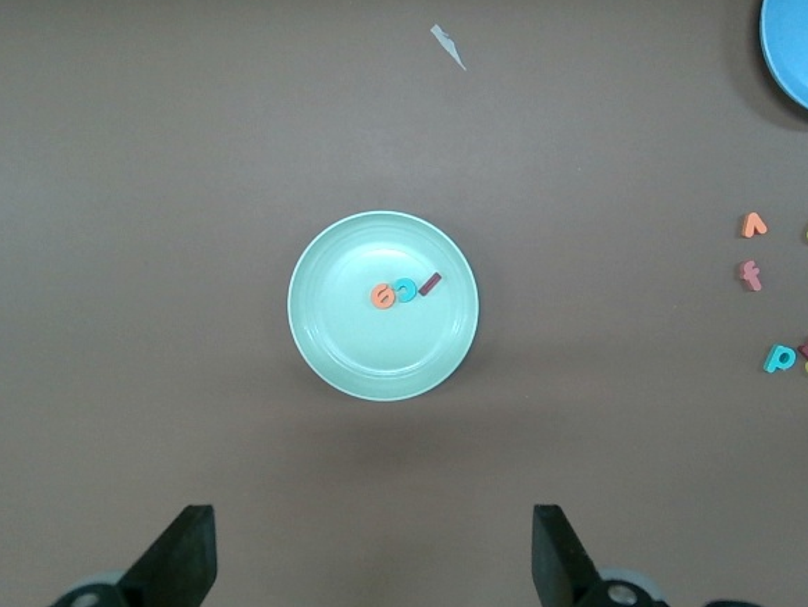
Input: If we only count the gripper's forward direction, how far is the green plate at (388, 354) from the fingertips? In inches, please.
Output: 16.3 in.
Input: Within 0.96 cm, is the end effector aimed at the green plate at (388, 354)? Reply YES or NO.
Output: NO.
